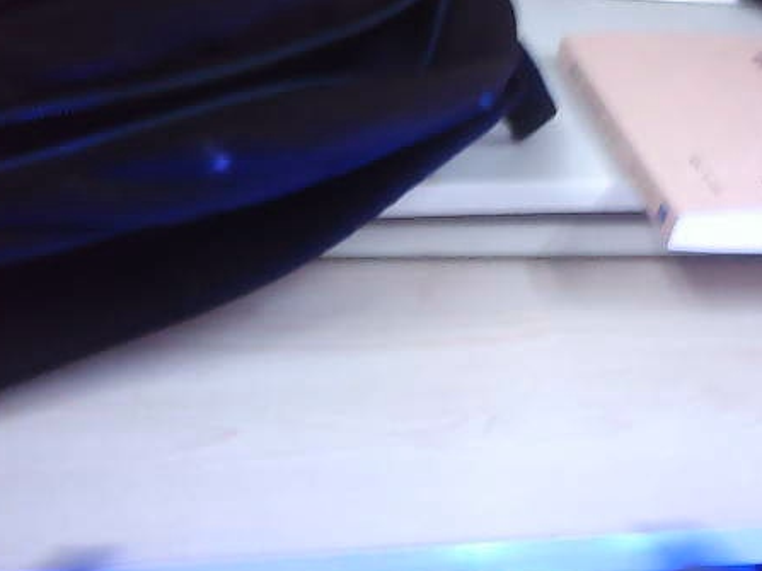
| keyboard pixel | Not in this picture. |
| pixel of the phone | Can't see any phone. |
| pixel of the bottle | Not found. |
